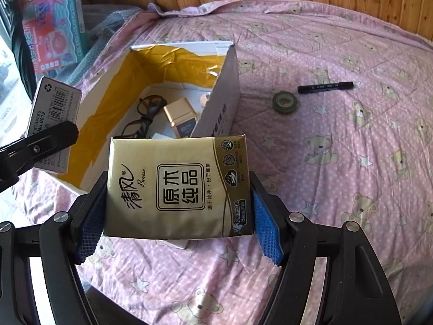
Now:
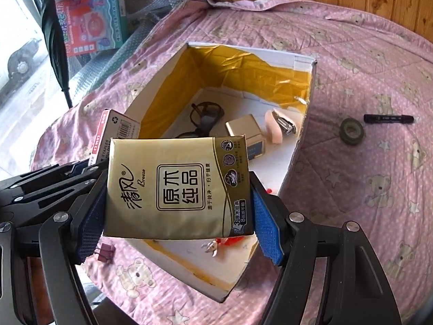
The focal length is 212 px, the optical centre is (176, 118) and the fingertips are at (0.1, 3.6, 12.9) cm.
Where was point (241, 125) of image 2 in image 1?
[176, 107]
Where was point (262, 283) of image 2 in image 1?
[211, 242]
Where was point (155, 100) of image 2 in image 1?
[105, 96]
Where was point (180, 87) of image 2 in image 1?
[128, 85]
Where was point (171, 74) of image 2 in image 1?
[118, 74]
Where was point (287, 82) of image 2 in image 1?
[215, 68]
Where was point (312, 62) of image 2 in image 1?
[229, 45]
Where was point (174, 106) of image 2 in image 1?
[123, 101]
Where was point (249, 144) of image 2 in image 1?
[183, 121]
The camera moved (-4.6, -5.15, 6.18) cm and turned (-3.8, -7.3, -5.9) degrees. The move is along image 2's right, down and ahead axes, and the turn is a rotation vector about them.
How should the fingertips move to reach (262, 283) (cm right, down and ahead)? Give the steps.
In image 1: (211, 242)
Lens distortion: too large to triangulate
Depth: about 18.9 cm
Right of the camera: about 10.7 cm
Down from the camera: about 20.7 cm
Offset = (right, down, depth) - fingertips = (10.7, 20.7, 18.9) - (0.1, 3.6, 12.9) = (10.6, 17.1, 6.0) cm
If I closed now, would that point be between the fingertips? no
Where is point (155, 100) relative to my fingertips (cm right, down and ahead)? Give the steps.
In image 1: (105, 96)
Lens distortion: too large to triangulate
Depth: about 33.6 cm
Right of the camera: about -3.5 cm
Down from the camera: about -2.9 cm
Offset = (right, down, depth) - fingertips = (-3.5, -2.9, 33.6) - (0.1, 3.6, 12.9) = (-3.6, -6.5, 20.7) cm
If I closed now, would that point be between the fingertips? no
